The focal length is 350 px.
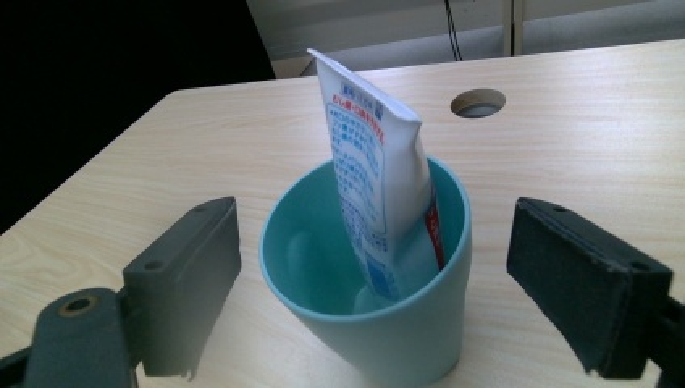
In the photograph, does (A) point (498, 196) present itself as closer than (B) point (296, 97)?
Yes

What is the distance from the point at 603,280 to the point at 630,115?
27.1cm

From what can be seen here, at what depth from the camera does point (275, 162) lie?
373 mm

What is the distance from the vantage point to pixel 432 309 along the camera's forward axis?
121 millimetres

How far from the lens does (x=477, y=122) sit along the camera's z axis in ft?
1.037

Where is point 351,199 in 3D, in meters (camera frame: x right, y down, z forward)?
(0.003, 0.002, 0.130)

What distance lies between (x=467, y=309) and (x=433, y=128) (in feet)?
0.591

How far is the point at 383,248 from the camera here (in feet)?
0.421

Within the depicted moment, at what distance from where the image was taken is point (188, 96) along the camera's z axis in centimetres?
60.5

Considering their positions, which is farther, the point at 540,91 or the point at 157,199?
the point at 157,199

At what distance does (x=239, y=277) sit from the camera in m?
0.276

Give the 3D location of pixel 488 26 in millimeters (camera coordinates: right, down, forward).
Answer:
(533, -606, 1268)

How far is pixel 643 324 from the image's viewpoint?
0.211 ft

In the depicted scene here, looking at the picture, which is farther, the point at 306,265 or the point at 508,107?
the point at 508,107

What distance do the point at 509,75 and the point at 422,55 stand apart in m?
1.165

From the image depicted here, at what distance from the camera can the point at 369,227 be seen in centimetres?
12.6

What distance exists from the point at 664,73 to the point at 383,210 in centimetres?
31.6

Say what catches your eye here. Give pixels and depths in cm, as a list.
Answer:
- white tube (380, 177): 11.2 cm
